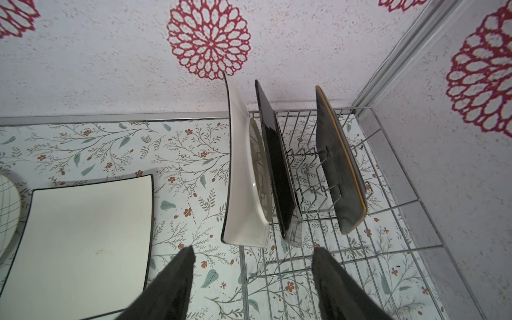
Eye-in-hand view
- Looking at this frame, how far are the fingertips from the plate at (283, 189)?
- 11.2 centimetres
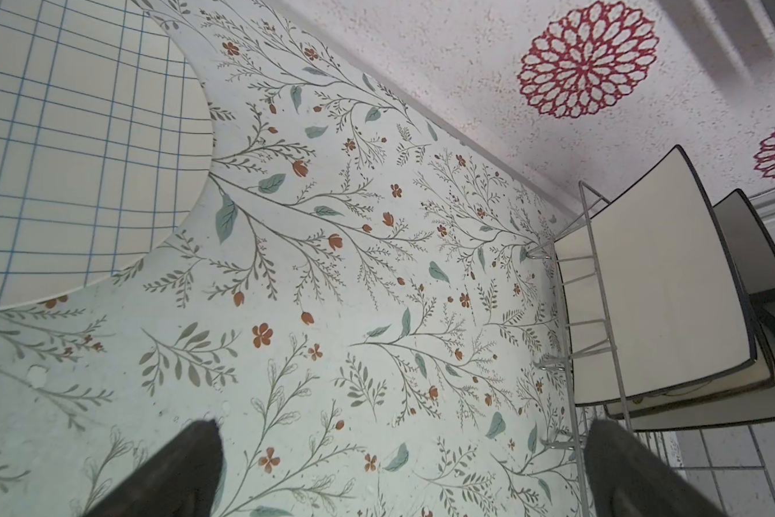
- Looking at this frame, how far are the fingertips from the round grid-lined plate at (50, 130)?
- 30.7 centimetres
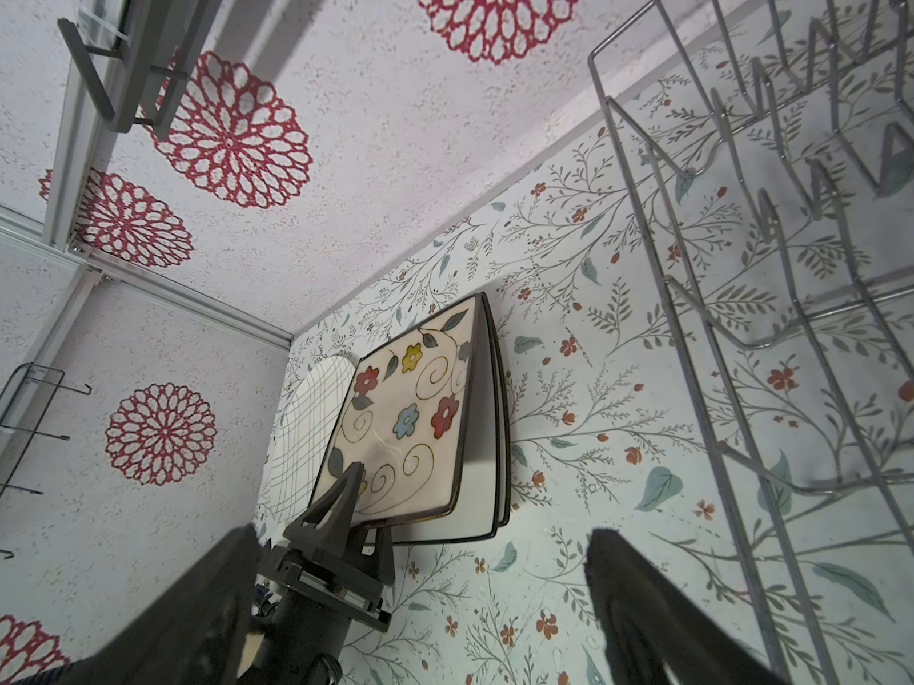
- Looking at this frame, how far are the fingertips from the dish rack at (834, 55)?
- 40.5 centimetres
